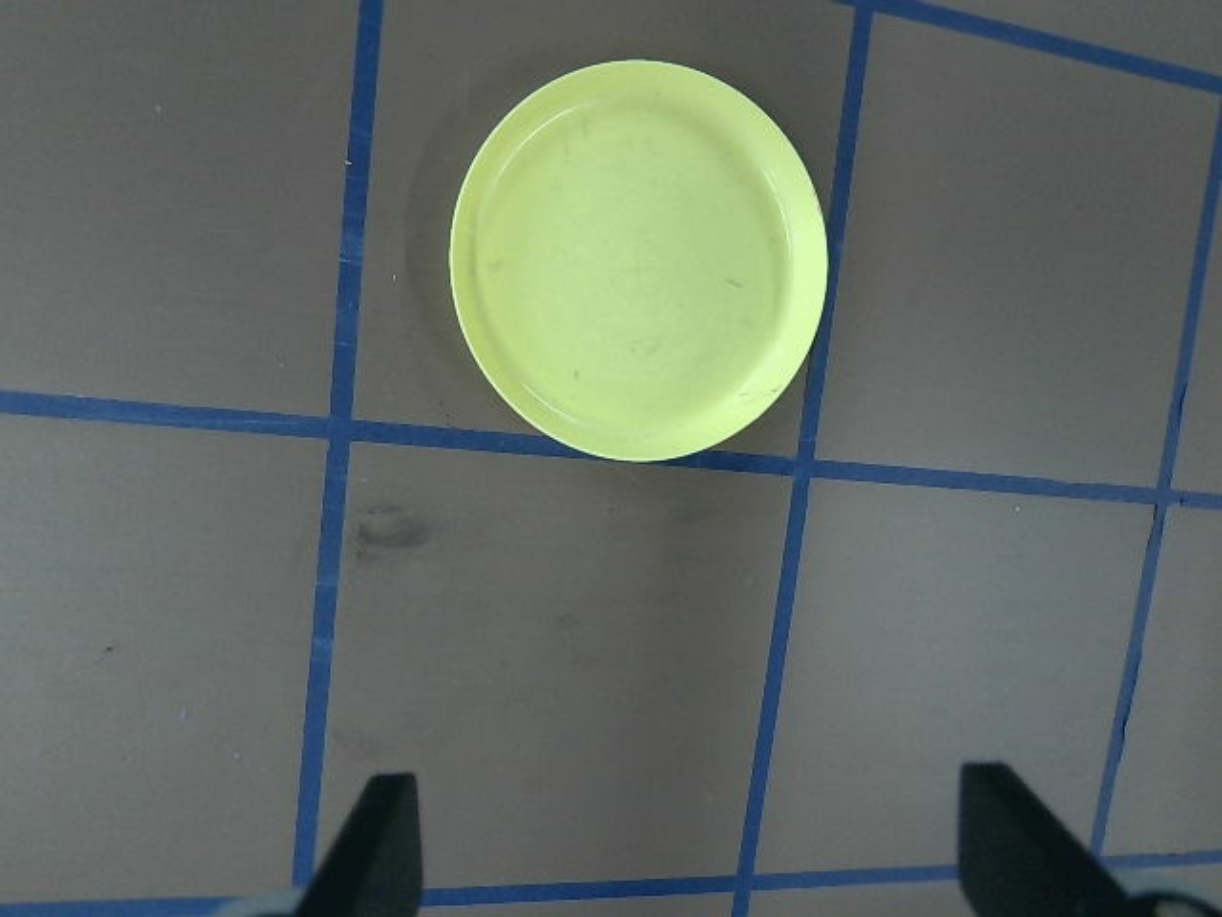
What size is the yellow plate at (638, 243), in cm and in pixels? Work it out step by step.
Actual size ≈ 18.6 cm
Opposite edges: (638, 62), (638, 459)
Size in pixels = 459 - 62 = 397 px
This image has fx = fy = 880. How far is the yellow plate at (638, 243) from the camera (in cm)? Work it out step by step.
Distance = focal length · actual size / size in pixels = 880 · 18.6 / 397 = 41.2 cm
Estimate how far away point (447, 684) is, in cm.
44.2
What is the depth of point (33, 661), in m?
0.394
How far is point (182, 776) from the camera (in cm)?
41.8
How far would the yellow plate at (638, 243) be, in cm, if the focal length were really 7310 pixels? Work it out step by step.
Distance = focal length · actual size / size in pixels = 7310 · 18.6 / 397 = 342.5 cm
